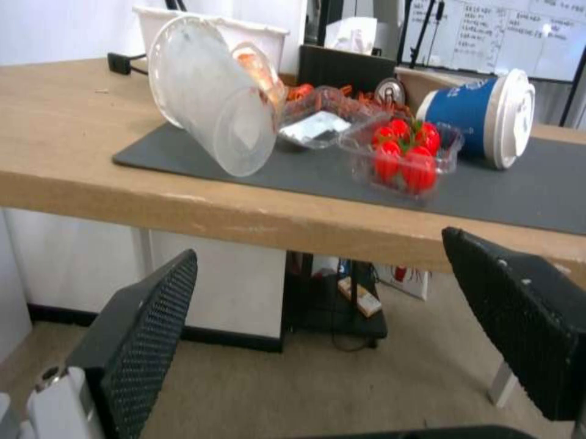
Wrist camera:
### Any idea how far the point at column 174, row 381 is from the point at column 491, row 182 (cm)? Reply in plain English.
Best guess: 97.3cm.

### In this picture, how far from the camera is the point at column 174, row 381 (cm)? Reply in plain English.
The depth is 96.4cm.

### Between the point at column 319, row 69 and the point at column 420, row 169, which is nearer the lens? Reply in plain English.
Closer: the point at column 420, row 169

### The point at column 459, row 206 or the point at column 433, row 362, which one's closer? Reply in plain English.
The point at column 459, row 206, by the look of it.

### Let me know whether the point at column 518, row 289 is farther from the camera than 10cm. Yes or no?
No.

### What depth would a depth sensor at the camera report for the point at column 491, row 182 (cm)? Reply in plain English.
It's roughly 32.7cm from the lens.

### Find the real distance, not the image one, between the point at column 518, row 289 and the point at column 319, row 69. [cm] Reply in plain English.
Best guess: 65.8cm.

